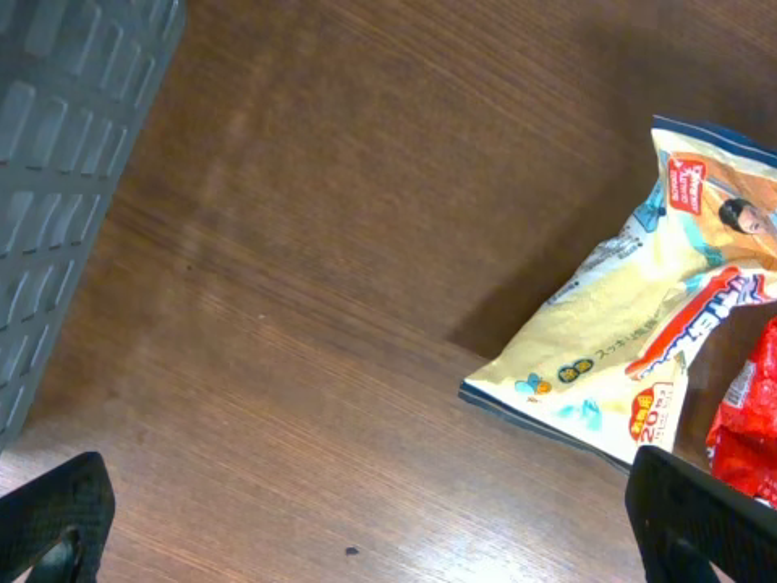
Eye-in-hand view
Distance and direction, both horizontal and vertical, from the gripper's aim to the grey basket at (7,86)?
Just 11.0 centimeters to the left and 5.9 centimeters up.
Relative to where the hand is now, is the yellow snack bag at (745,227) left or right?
From what I can see, right.
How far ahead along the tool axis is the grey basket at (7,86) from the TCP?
9.9 centimeters forward.
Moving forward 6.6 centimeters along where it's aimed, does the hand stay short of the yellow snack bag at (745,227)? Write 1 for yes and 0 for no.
1
